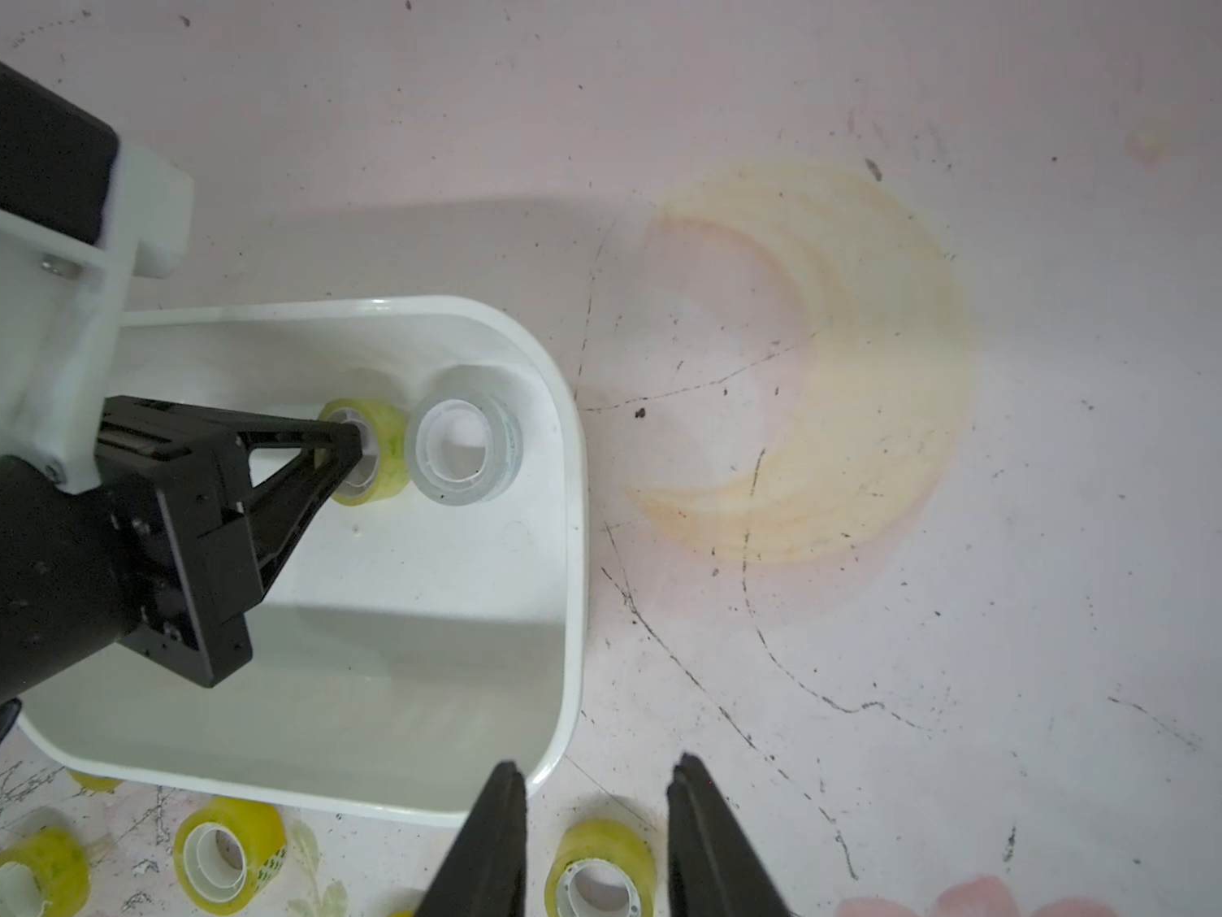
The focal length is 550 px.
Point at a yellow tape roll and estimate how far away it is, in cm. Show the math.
Pixel: (601, 871)
Edge pixels: (546, 886), (652, 895)
Size in the image = √((652 - 546)² + (895 - 886)²) = 106 px
Physical size ≈ 4.4 cm
Distance from the camera = focal length × physical size / size in the image = 550 × 4.4 / 106 = 22.8 cm
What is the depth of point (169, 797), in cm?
28.7
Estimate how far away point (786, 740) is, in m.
0.22
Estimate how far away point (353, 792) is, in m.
0.19
